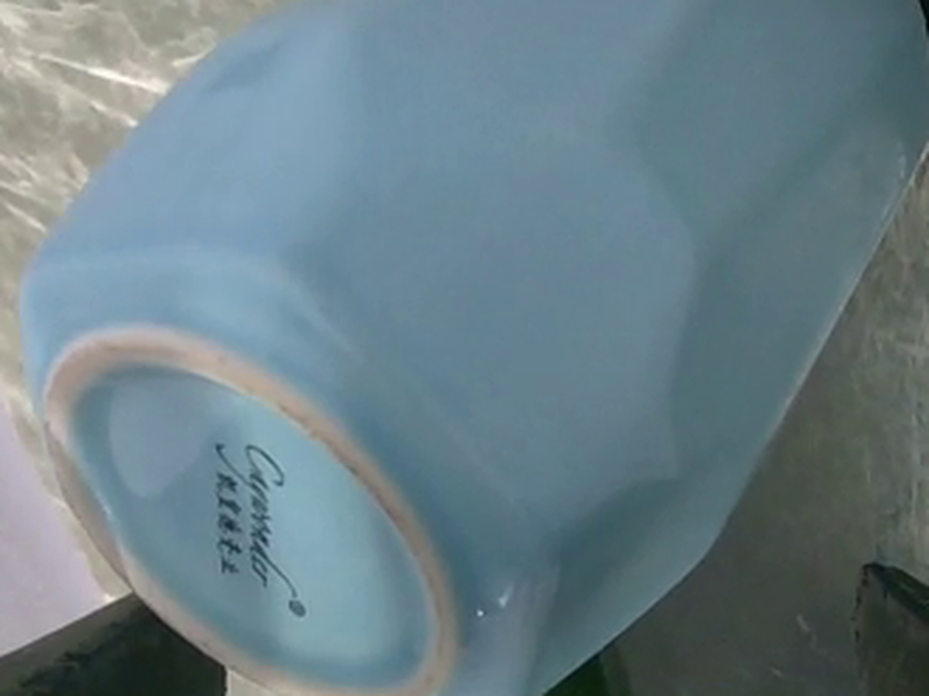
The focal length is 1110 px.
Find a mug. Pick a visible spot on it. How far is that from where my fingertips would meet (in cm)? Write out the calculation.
Where the fingertips would meet: at (539, 594), depth ~ 14.9 cm
Mug: at (425, 335), depth ~ 8.8 cm
Ahead = object depth - fingertip depth = 8.8 - 14.9 = -6.1 cm
Right of the fingertips ~ -0.7 cm
Down from the fingertips ~ -2.8 cm
Straight-line distance = sqrt(ahead**2 + right**2 + down**2) = sqrt((-6.1)**2 + (-0.7)**2 + (-2.8)**2) = 6.7 cm
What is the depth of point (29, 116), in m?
0.26
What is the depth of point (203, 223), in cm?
8.8
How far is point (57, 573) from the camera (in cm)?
38.8
